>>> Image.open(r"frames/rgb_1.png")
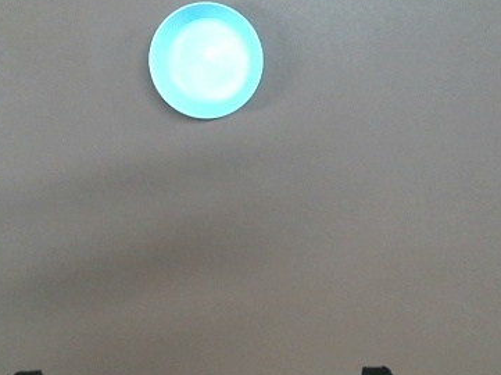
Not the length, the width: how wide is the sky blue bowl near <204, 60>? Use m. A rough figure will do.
0.12

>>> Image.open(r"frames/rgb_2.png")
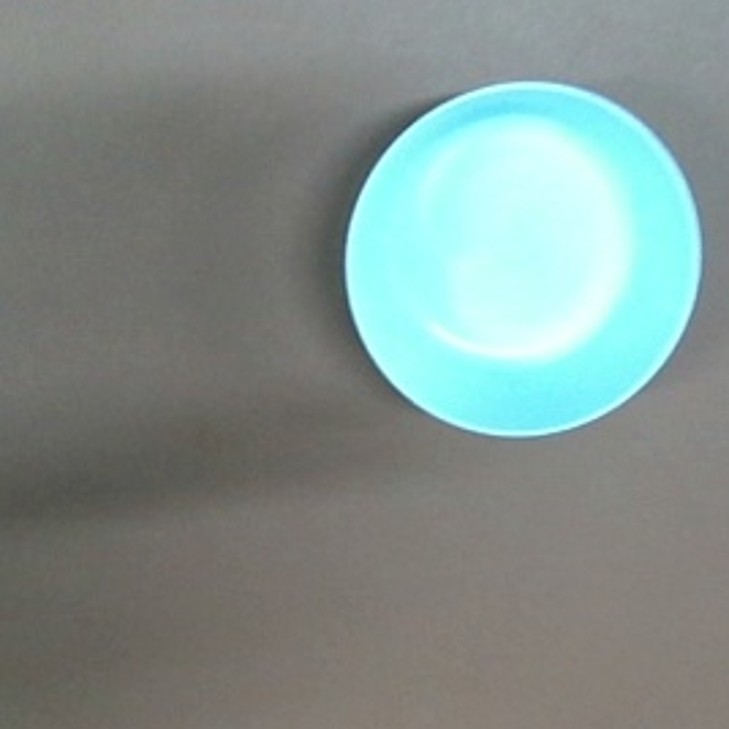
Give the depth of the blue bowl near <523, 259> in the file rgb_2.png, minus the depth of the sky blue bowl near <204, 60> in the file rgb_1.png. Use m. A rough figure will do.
-0.21

